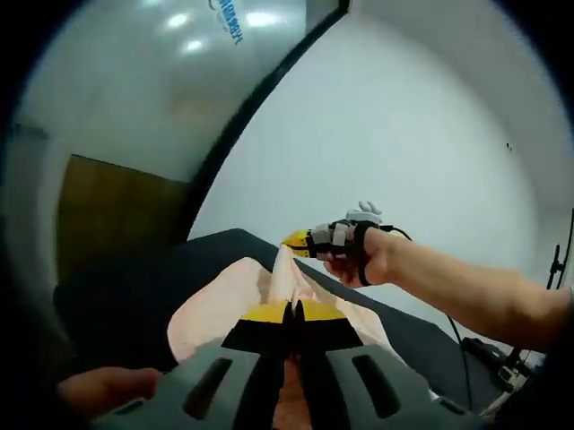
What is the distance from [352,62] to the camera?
27.79 inches

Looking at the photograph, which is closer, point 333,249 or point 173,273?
point 173,273

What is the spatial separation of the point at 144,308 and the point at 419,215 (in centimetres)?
94.2

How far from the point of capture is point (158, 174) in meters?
0.479

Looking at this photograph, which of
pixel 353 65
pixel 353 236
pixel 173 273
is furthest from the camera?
pixel 353 65

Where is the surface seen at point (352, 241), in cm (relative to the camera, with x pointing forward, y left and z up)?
(30.5, -10.4, -4.4)

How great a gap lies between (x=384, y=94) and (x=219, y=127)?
78.0 centimetres

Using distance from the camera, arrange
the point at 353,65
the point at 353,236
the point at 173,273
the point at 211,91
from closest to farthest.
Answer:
the point at 173,273, the point at 353,236, the point at 211,91, the point at 353,65

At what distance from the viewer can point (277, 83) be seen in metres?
0.707

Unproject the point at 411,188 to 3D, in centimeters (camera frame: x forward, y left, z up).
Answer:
(71.8, -53.5, 12.0)

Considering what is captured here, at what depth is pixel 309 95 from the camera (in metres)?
0.711

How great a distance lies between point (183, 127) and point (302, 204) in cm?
50.3

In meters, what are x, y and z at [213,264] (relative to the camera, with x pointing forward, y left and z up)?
(0.317, 0.142, -0.090)

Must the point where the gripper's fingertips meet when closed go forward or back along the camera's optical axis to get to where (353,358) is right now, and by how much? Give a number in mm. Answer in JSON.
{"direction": "back", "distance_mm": 72}

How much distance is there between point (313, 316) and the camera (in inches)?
3.49

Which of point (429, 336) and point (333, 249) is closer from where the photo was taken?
point (333, 249)

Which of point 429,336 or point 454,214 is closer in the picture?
point 429,336

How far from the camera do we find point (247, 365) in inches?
2.01

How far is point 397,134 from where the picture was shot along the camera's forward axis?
715 millimetres

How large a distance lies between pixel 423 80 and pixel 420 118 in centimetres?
34.7

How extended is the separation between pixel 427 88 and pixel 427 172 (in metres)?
0.568

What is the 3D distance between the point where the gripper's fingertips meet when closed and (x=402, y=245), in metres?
0.189

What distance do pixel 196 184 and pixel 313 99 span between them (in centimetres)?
61.4

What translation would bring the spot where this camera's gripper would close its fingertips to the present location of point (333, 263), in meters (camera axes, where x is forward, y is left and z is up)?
(0.212, -0.080, -0.039)

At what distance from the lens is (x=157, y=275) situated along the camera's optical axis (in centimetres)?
19.8

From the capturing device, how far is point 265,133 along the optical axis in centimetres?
71.5

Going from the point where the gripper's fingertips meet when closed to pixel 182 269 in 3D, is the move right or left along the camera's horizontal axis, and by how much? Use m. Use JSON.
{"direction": "left", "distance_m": 0.163}
